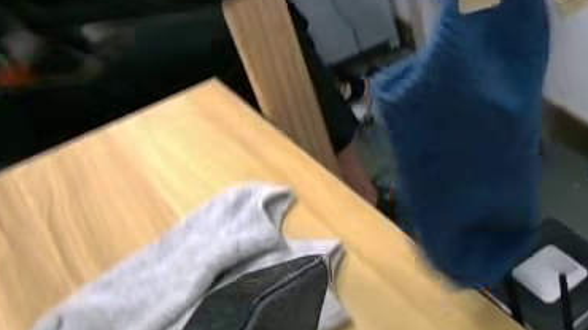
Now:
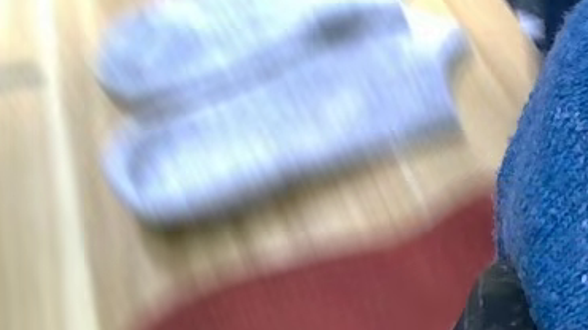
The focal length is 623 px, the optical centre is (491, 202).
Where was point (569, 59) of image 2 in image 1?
moved
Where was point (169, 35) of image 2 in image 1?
[84, 326]
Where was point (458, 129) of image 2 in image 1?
[346, 319]
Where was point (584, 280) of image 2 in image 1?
moved
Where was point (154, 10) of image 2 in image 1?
[68, 307]
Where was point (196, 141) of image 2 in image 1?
out of view
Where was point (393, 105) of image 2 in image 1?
hidden
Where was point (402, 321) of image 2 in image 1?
out of view
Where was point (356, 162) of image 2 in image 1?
out of view
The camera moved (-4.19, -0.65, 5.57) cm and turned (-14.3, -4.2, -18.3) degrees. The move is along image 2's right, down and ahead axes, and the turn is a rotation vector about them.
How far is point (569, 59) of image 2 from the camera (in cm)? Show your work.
Match in image 1: it moved, so can't triangulate
Depth ≈ 8.7 cm
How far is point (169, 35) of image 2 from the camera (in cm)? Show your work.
Match in image 1: (84, 326)
Lens distortion: too large to triangulate
Depth ≈ 31.5 cm
